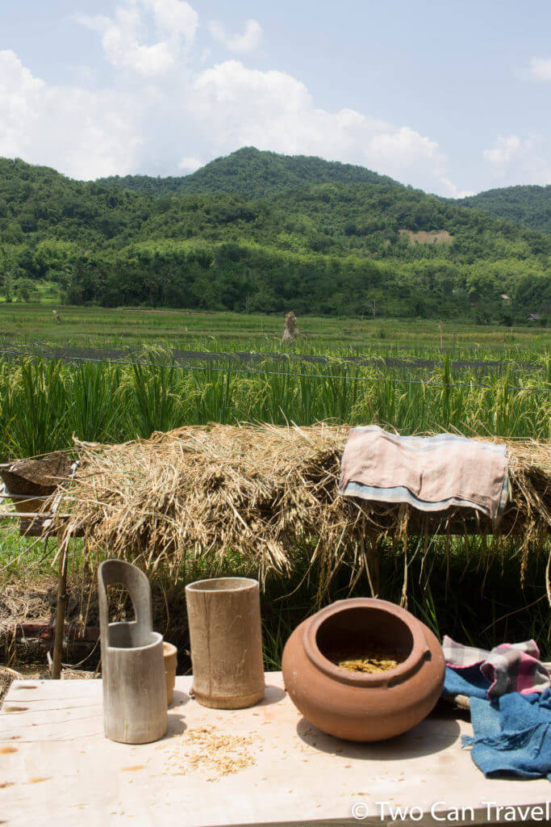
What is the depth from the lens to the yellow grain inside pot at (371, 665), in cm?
218.0
